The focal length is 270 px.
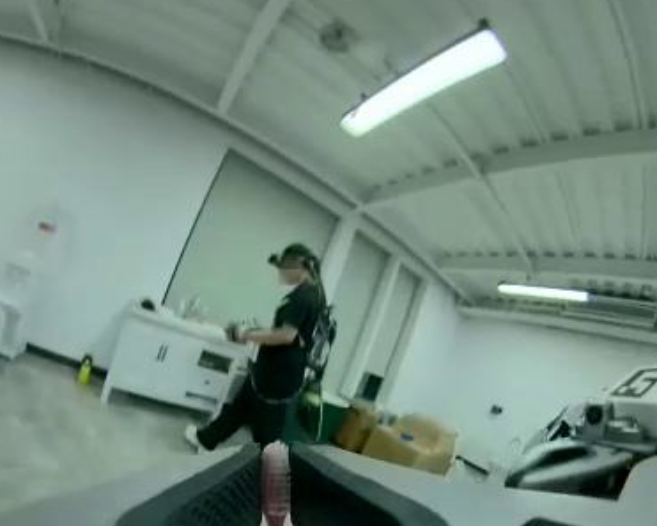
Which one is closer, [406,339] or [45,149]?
[45,149]

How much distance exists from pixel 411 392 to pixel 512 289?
223.6 centimetres

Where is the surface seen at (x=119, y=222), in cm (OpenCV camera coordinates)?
(-183.0, -44.6, 197.2)

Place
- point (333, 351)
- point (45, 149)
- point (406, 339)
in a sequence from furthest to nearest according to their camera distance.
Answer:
point (406, 339), point (333, 351), point (45, 149)

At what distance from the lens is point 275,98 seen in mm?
2336

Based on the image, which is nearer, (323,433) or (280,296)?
(323,433)

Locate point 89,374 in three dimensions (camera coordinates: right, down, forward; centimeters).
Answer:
(-192.9, 85.7, 150.8)

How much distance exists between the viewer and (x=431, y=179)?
266.5 centimetres

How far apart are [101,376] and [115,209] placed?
5.118ft

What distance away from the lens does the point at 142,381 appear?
5.193 ft

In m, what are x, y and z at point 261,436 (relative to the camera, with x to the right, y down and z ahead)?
(-0.392, 1.096, 1.432)

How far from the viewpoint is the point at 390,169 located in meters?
2.899

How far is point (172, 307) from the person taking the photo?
227.5 centimetres

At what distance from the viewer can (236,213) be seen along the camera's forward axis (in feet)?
9.023

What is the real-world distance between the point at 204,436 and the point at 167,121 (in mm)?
2855

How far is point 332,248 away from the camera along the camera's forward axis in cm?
340.5

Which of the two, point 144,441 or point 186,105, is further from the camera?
point 186,105

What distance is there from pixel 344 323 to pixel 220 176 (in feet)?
7.807

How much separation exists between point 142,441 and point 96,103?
2.987 meters

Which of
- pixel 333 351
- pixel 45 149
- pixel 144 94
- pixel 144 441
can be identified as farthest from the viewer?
pixel 333 351

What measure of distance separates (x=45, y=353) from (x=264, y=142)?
294.0 cm

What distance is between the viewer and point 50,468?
0.577 metres

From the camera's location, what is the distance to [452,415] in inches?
173.31
